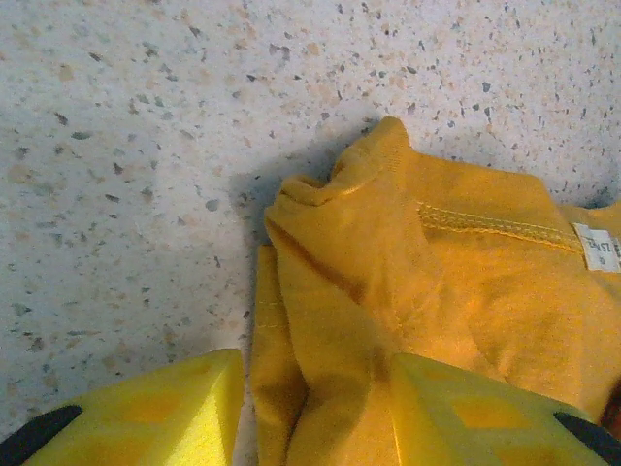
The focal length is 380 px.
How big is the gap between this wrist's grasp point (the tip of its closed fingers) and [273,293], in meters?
0.022

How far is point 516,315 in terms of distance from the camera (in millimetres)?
121

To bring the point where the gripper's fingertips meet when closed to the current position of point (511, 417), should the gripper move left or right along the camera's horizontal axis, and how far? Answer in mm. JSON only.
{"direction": "right", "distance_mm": 33}

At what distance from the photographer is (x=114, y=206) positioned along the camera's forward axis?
3.32 inches

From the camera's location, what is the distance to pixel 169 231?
91 mm

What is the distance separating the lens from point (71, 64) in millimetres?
77

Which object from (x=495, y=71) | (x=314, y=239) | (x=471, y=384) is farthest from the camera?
(x=495, y=71)

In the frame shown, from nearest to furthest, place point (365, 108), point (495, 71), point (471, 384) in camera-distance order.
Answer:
point (471, 384) → point (365, 108) → point (495, 71)

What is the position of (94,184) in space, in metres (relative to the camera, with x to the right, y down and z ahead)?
(-0.047, -0.010, 0.082)

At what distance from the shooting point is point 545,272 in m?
0.122

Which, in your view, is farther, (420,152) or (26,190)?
(420,152)

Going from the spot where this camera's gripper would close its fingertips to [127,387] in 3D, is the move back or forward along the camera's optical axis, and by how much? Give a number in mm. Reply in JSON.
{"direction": "back", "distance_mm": 23}

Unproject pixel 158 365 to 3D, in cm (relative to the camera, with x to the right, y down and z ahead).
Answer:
(-3.8, 3.3, 9.4)

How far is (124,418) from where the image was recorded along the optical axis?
6.3cm

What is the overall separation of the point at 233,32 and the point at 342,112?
0.036 metres

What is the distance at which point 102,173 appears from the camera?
3.23 inches

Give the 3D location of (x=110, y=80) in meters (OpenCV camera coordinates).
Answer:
(-0.043, -0.033, 0.080)

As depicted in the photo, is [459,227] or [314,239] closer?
[314,239]

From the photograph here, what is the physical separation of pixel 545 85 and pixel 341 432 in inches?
6.20

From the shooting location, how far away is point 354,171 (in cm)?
9.5

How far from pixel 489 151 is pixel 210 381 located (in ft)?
0.422

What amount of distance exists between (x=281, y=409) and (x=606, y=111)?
0.674 feet

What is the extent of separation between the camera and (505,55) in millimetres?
141

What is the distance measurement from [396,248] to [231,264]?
0.044 metres

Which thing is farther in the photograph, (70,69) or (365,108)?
(365,108)

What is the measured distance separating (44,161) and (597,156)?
22.7 cm

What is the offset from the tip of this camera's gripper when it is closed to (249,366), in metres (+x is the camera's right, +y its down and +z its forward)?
(-0.018, 0.003, 0.012)
